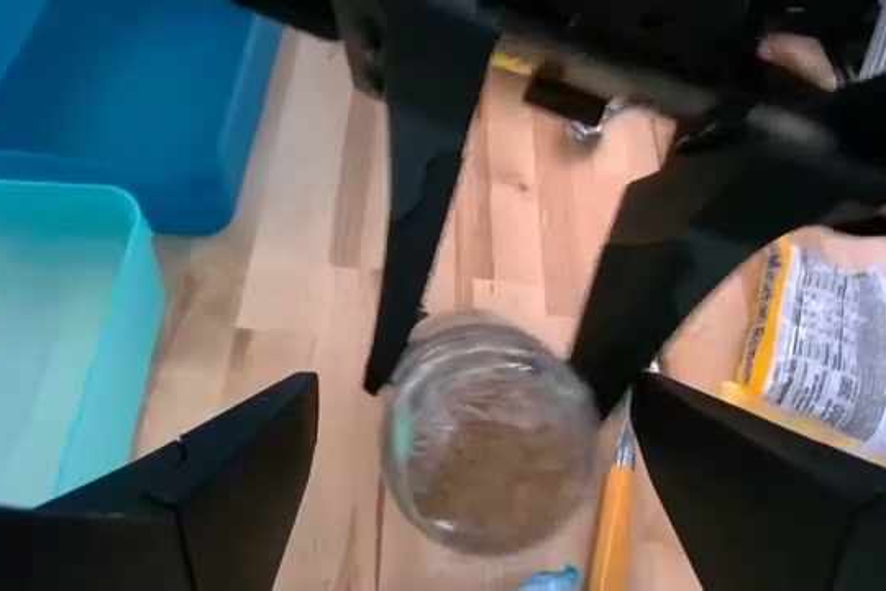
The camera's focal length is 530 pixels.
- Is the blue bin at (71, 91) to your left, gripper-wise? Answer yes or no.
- yes
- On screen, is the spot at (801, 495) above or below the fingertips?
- below
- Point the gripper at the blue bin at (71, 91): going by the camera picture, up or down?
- up
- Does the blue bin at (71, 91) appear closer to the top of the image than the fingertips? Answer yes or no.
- yes
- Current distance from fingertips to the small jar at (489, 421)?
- 27 millimeters
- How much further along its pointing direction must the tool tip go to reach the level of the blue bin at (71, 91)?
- 280 millimeters
